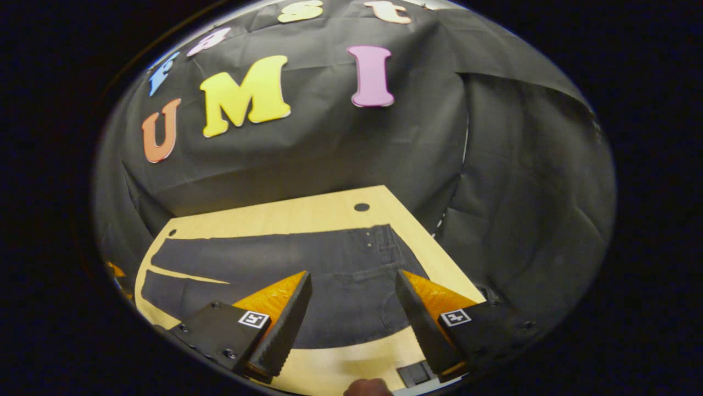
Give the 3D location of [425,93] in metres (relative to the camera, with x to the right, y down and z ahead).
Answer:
(0.291, -0.487, 0.530)

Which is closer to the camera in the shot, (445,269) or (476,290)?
(476,290)

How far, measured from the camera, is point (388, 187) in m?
0.711

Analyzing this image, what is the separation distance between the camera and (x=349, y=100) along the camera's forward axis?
0.490m

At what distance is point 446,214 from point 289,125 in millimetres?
888

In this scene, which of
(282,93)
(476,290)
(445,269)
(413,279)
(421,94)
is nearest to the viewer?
(413,279)

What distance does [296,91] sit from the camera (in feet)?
1.433

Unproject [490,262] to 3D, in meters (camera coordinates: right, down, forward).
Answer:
(0.753, 0.374, 0.693)

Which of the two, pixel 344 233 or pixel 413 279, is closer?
pixel 413 279

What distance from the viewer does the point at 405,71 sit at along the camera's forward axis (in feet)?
1.537

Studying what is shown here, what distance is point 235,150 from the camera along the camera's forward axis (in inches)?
18.95

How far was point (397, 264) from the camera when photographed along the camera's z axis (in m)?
0.355

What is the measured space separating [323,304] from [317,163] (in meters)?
0.483

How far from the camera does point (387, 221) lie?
0.500m

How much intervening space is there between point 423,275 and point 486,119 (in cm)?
73.5

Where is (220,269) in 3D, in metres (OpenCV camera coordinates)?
(-0.326, 0.189, 0.314)

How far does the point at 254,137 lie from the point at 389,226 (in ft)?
1.725

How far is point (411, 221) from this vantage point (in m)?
0.490

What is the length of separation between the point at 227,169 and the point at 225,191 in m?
0.106

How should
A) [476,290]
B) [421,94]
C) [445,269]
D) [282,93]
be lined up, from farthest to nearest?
[421,94], [282,93], [445,269], [476,290]

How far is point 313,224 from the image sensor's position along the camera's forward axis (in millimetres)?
512

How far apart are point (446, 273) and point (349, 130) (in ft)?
1.790

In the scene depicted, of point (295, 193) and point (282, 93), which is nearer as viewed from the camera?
point (282, 93)
